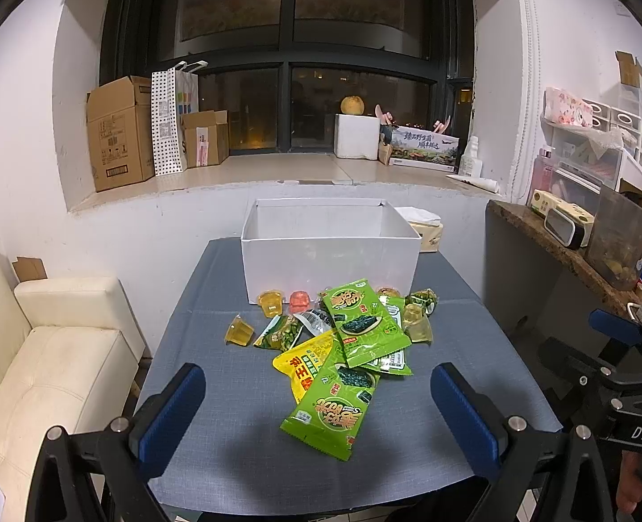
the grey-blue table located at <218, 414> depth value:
10.7 inches.
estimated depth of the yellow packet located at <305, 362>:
12.7 inches.
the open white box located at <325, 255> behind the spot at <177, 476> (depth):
8.9 inches.
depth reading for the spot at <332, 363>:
12.3 inches.
